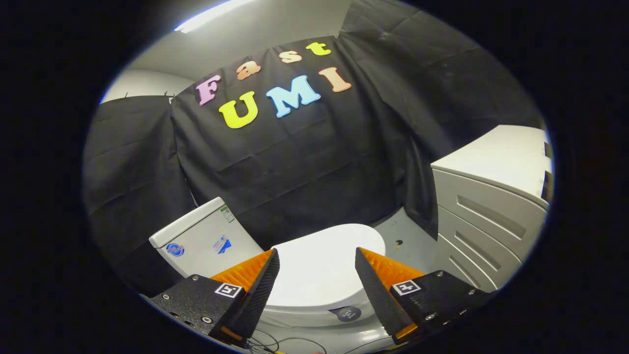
### What is the distance between point [290, 198] and point [256, 171], measured point to point?
A) 25.3 in
B) 12.8 in
B)

### How far off is point [290, 198] from whoever took this picture?
A) 44.2 in
B) 25.4 in
C) 14.6 in
D) 76.8 in
A)

### Range to point [321, 110]?
A) 92.2 in
B) 42.6 in
C) 135.6 in
D) 62.7 in
B)

### How far off is point [256, 171] from whoever took this picture?
A) 42.4 in
B) 27.6 in
A)

### the depth at point [434, 153]?
A) 4.3 in
B) 15.2 in
C) 28.8 in
D) 8.1 in
C)

### How far does the camera sit from point [303, 177]?
A) 44.1 in
B) 20.3 in
A)

### Depth of point [424, 240] from the viewer?
A) 18.4 in
B) 28.0 in
B)

### How far from the camera would you say point [309, 145] is?
A) 190.6 in
B) 43.5 in
C) 91.0 in
D) 20.8 in
B)

